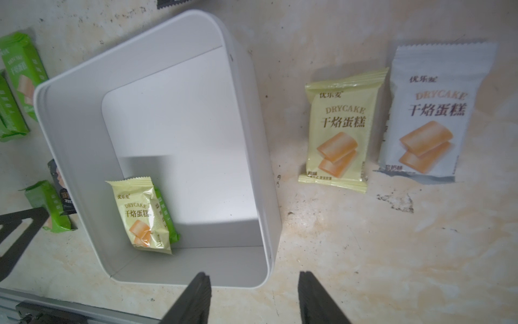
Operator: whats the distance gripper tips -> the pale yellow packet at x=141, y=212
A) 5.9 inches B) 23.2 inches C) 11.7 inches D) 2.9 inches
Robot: A) 5.9 inches
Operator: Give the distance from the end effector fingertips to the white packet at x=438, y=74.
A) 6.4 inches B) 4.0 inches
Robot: A) 6.4 inches
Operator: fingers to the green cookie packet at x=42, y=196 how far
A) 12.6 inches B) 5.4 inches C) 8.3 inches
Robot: A) 12.6 inches
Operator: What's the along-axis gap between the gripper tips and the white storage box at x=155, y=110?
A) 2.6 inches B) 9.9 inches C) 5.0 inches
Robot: C) 5.0 inches
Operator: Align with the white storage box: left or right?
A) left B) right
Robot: A) left
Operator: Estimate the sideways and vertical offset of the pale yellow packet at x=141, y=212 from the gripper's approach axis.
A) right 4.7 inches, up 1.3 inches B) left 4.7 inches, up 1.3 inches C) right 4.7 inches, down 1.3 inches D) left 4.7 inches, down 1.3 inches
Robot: D) left 4.7 inches, down 1.3 inches
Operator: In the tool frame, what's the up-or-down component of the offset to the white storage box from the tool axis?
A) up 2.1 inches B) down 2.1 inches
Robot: A) up 2.1 inches
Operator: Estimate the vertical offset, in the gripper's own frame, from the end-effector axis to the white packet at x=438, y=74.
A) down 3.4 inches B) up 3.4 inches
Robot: B) up 3.4 inches
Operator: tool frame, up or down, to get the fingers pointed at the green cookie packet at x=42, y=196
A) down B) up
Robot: A) down
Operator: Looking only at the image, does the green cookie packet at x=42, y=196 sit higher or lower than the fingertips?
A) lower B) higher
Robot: B) higher
